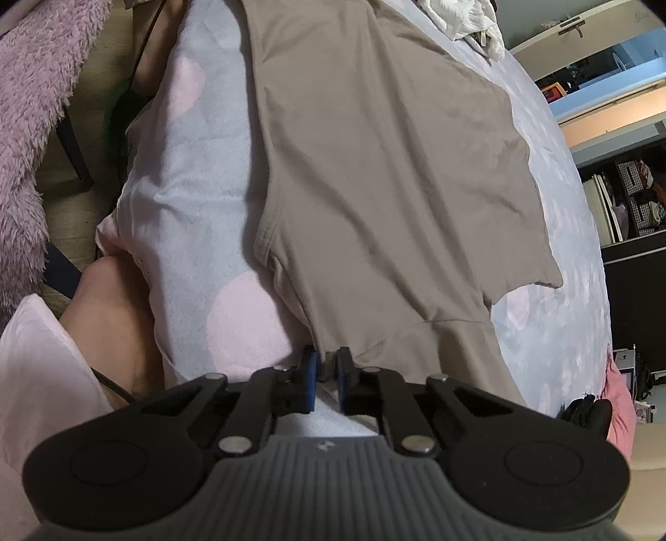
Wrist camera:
> Work out how far the surface at (381, 299) is from the camera's viewpoint. In inches, please.
7.7 in.
> Which is nearer in depth, the surface at (577, 364) or the surface at (173, 304)?
The surface at (173, 304).
> Between the surface at (578, 226) and the surface at (418, 293), which is at greater depth?
The surface at (578, 226).
> Give the depth of the surface at (382, 272) relative to the camera. In inches, please.
7.9 in.
> Please determine how far apart the surface at (382, 272) and the surface at (94, 273) are. In inches, please.
8.6 in.
